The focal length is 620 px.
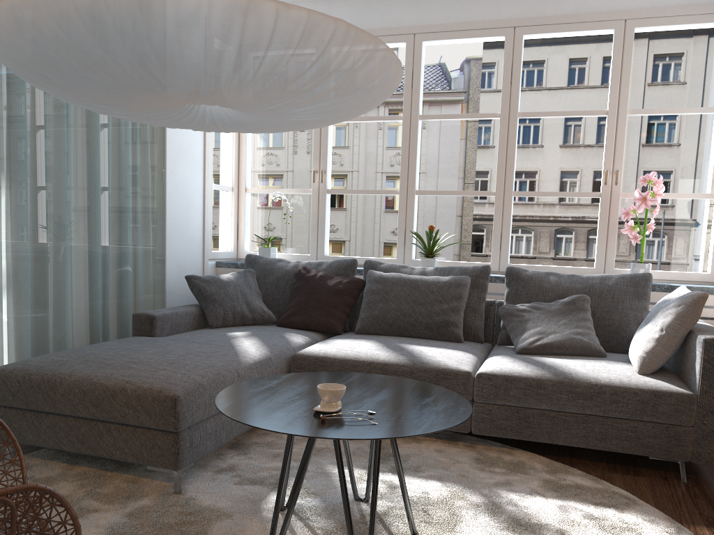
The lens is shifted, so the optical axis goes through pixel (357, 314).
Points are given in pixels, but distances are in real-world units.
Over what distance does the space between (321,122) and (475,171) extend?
5776 centimetres

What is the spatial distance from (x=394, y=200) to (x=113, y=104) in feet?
197

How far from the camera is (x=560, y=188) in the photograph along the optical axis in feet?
181

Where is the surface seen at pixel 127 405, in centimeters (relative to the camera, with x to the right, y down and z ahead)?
(-88, 35, 236)

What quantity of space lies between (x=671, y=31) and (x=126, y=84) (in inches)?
2304

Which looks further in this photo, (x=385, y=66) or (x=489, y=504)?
(x=489, y=504)

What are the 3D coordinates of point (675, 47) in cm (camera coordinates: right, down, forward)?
(2557, -2145, 4952)

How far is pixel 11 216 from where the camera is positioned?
9.54ft

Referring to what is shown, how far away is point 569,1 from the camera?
404cm

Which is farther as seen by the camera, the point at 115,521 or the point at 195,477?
the point at 195,477

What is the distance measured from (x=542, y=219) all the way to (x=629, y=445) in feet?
185

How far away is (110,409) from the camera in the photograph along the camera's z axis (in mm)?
2391

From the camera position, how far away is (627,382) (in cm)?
277

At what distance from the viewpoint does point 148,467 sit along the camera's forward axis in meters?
2.41

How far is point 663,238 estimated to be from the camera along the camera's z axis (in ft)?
168

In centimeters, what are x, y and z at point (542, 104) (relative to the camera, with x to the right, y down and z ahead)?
(1667, -1882, 5530)

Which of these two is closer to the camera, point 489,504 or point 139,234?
point 489,504

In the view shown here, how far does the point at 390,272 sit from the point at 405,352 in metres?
0.88

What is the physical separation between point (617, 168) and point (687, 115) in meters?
54.0

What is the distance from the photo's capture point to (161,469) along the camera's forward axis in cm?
239

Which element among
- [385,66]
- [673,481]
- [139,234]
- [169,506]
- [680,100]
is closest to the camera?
[385,66]

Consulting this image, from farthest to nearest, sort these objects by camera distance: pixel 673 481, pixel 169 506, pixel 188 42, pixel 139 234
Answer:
pixel 139 234, pixel 673 481, pixel 169 506, pixel 188 42

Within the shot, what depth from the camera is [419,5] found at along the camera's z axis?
4.33m
